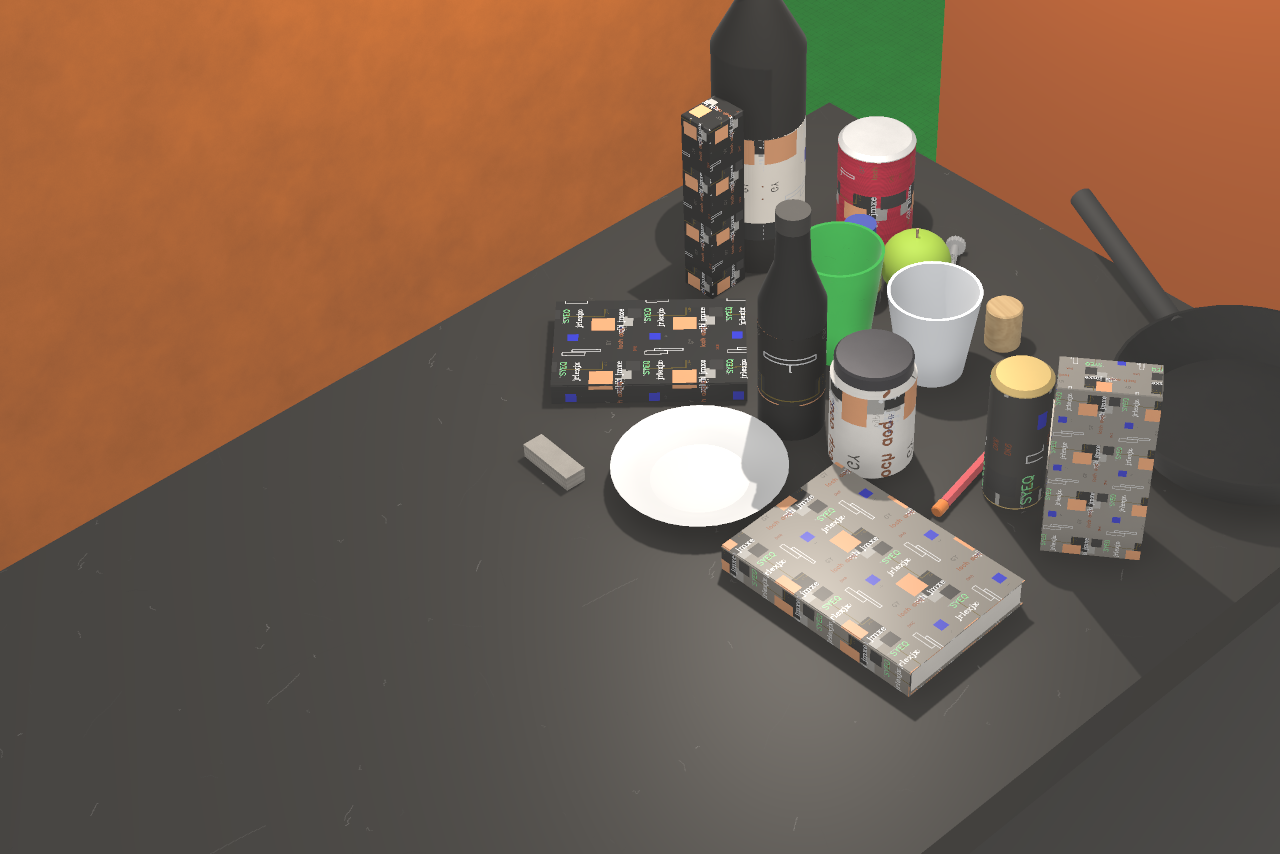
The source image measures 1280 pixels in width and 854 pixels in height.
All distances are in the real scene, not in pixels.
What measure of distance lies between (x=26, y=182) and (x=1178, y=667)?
1.060 metres

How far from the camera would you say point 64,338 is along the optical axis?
2.152 m

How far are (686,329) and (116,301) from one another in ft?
1.700

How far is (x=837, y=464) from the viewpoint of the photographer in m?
2.058

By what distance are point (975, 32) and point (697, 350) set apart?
608 mm

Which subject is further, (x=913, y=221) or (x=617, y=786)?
(x=913, y=221)

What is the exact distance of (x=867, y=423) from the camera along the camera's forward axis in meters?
2.033

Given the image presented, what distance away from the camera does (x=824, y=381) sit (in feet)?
6.901

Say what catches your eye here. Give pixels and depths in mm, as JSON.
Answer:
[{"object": "book", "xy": [873, 577], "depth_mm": 1956}, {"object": "can", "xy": [1018, 431], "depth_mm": 1984}]

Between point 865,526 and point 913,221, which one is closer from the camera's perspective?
point 865,526

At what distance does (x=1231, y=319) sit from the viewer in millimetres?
2172

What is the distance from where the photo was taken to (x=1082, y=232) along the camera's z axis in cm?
259.6

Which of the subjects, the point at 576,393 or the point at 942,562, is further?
the point at 576,393

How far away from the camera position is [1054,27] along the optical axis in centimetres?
247.9

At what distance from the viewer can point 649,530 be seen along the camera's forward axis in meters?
2.045

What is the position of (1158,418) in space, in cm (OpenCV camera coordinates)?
(40.8, -0.7, 189.2)

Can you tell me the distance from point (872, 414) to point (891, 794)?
0.354 metres

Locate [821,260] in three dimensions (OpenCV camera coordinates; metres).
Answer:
(0.166, -0.152, 2.191)
